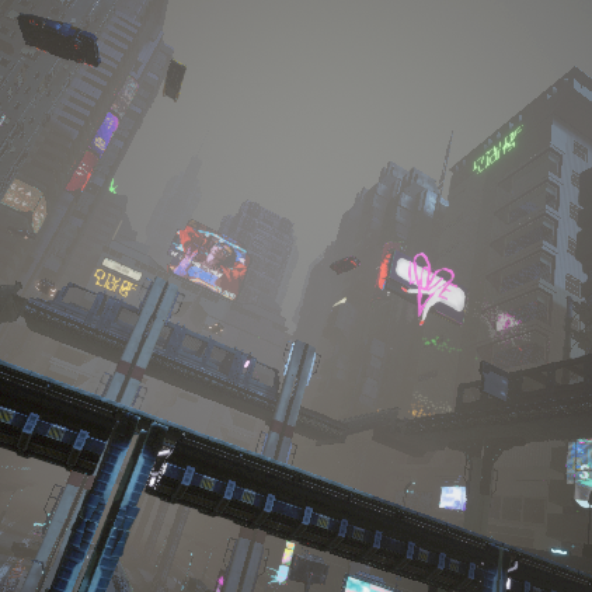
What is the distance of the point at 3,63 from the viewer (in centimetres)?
6073

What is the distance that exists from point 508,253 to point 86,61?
60451mm

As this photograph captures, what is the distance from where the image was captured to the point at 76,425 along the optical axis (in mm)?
11657

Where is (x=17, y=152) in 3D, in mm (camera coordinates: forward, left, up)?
(66104, 41217, 20606)

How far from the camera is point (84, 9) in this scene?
73.0 metres

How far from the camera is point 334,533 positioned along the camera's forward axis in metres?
13.7

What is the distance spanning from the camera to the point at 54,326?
34768mm

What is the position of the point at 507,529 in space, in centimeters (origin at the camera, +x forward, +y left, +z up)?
(4683, -2227, -2513)

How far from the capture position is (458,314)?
2750 inches

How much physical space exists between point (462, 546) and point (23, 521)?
7952cm

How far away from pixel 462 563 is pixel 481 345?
52.7 meters

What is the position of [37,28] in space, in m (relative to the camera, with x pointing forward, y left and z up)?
(26.47, 14.77, 14.80)

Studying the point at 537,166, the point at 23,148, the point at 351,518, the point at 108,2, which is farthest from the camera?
the point at 108,2

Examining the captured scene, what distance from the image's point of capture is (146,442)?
39.5 feet

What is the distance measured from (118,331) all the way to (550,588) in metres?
32.8

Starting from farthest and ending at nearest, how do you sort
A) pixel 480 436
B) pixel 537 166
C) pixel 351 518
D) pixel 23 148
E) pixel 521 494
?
pixel 537 166 > pixel 23 148 > pixel 521 494 > pixel 480 436 > pixel 351 518

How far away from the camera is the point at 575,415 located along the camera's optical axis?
104ft

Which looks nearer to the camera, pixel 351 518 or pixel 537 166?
pixel 351 518

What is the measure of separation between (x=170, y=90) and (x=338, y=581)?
53.5 metres

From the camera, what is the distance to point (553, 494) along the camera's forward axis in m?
40.0

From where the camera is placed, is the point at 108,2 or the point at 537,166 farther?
the point at 108,2

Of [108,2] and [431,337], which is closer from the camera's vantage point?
[431,337]

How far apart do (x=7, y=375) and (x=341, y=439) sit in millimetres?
35329
